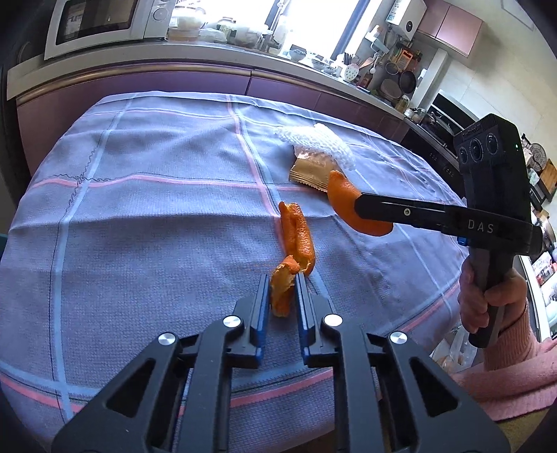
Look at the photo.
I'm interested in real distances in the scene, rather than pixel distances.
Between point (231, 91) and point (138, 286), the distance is 63.4 cm.
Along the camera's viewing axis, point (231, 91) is 54.8 cm out.
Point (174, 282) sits 11.0 cm from the camera.
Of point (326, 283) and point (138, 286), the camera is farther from point (326, 283).
